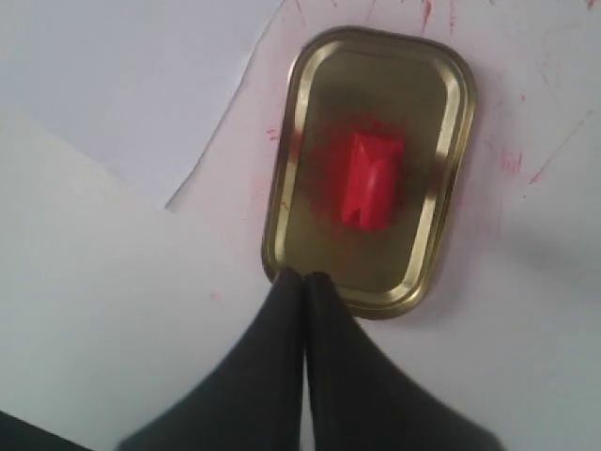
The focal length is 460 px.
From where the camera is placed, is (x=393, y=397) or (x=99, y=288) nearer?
(x=393, y=397)

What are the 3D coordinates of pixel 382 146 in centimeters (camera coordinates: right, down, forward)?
(3.7, -2.7, 20.7)

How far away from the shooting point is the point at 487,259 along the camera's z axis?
0.23 metres

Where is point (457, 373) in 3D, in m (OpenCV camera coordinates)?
(0.081, 0.086, 0.241)

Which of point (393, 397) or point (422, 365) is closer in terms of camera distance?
point (393, 397)

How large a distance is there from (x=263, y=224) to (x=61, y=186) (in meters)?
0.11

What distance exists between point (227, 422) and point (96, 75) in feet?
0.70

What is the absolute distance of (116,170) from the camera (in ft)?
0.79

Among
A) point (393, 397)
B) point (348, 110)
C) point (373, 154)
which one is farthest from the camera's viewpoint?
point (348, 110)

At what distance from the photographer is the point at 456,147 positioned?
0.22 meters

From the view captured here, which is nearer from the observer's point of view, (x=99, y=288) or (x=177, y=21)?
(x=177, y=21)

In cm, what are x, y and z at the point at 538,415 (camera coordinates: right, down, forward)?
(12.2, 10.7, 24.0)

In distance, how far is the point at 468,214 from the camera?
22.5cm

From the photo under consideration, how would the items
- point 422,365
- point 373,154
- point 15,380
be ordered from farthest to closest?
point 15,380 → point 422,365 → point 373,154

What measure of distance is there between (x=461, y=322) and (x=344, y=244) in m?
0.07

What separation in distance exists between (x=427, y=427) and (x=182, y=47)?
0.21m

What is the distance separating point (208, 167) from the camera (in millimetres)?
235

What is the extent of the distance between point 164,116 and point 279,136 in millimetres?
59

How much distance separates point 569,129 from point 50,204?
0.853 feet

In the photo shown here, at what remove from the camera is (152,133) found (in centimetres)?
23.5

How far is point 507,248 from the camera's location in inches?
8.89

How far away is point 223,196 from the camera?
0.776 ft

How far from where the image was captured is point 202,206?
23.9cm
